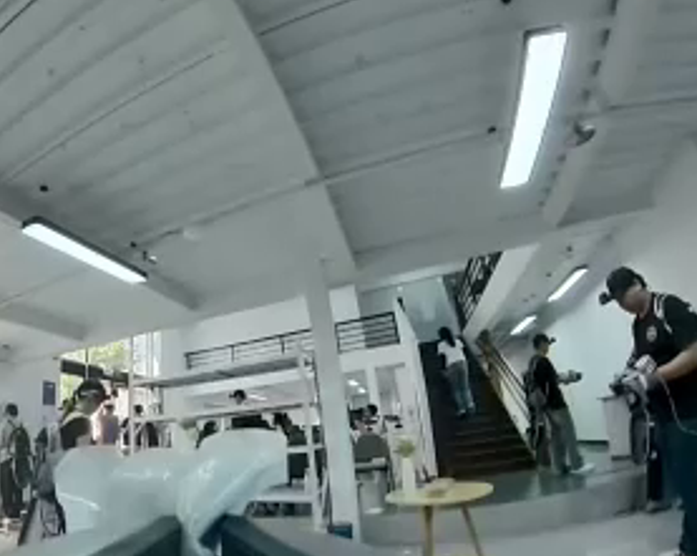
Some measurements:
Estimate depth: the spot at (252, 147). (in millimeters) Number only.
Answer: 2386
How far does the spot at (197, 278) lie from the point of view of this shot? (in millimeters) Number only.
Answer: 3793
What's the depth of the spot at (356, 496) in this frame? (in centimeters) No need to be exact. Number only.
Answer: 321
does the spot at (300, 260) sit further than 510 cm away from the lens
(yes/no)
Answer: No.
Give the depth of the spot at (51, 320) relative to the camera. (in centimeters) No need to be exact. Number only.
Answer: 379
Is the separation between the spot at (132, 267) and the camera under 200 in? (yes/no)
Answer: Yes.
